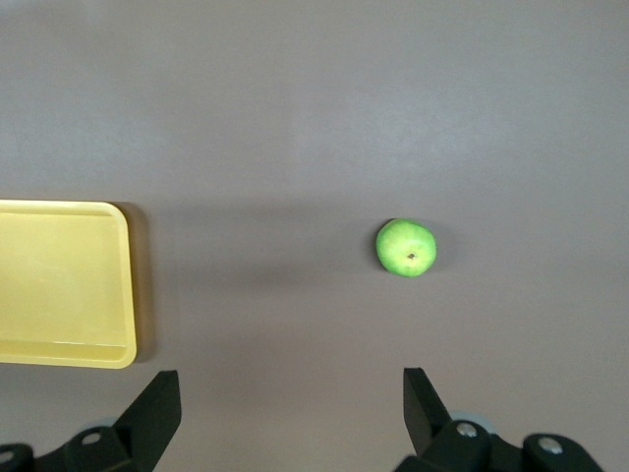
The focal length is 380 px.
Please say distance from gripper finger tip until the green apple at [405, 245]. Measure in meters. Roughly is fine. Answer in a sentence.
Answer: The gap between the jaw tips and the green apple at [405, 245] is about 0.35 meters.
